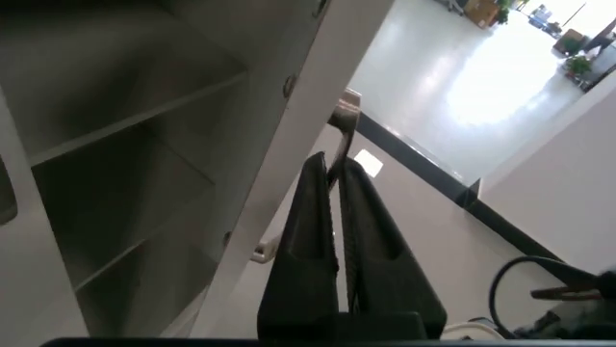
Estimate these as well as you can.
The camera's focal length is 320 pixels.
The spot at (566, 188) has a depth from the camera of 1176 millimetres.
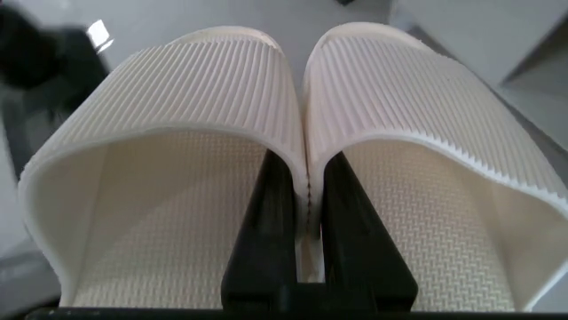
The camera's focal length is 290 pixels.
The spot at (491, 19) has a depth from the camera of 438 millimetres.
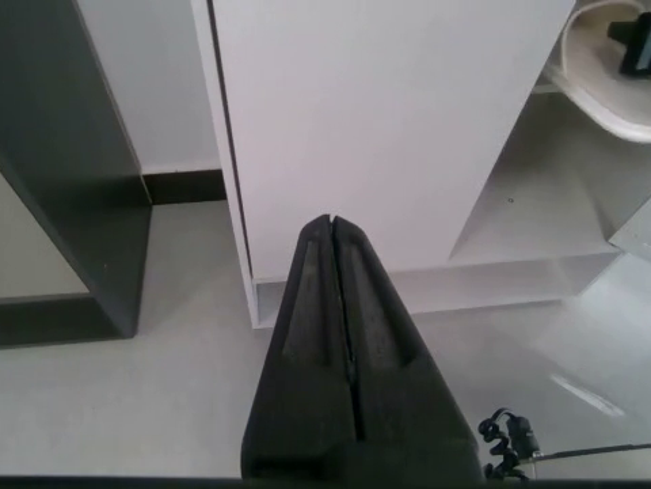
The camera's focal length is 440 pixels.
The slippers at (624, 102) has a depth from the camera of 387 millimetres.
